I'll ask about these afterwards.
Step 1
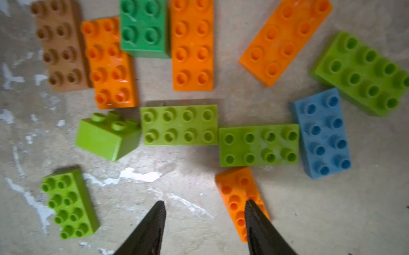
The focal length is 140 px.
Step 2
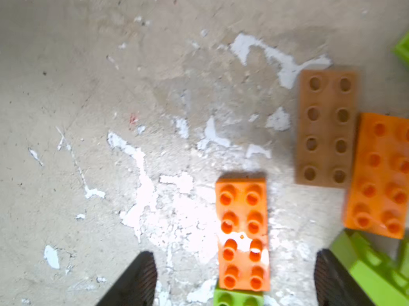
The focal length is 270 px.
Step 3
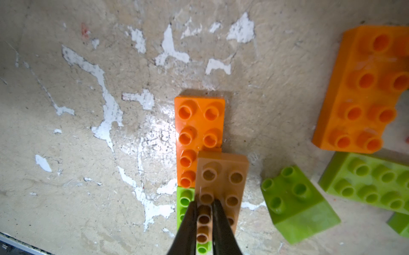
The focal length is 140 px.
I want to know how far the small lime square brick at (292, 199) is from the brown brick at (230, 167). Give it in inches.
1.6 in
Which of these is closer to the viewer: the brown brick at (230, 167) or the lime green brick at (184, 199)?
the brown brick
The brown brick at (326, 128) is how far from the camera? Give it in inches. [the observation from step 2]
6.0 in
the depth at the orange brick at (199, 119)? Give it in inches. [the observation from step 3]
3.6 in
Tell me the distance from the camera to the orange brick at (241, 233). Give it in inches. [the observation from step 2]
6.4 in
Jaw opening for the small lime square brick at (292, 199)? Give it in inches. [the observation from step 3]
1.2 in
